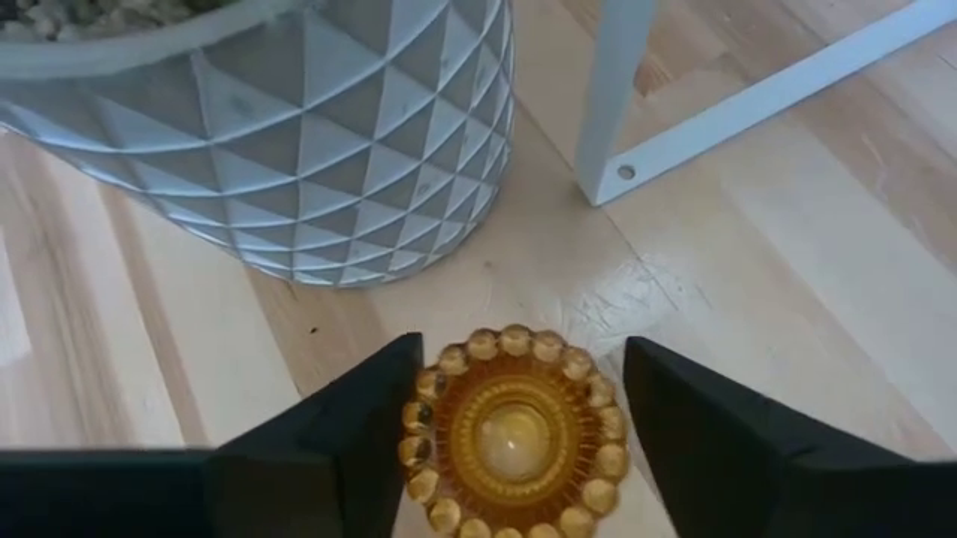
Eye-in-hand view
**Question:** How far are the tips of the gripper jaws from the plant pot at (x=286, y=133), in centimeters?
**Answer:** approx. 6.7 centimeters

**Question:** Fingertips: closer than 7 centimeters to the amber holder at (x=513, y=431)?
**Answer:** yes

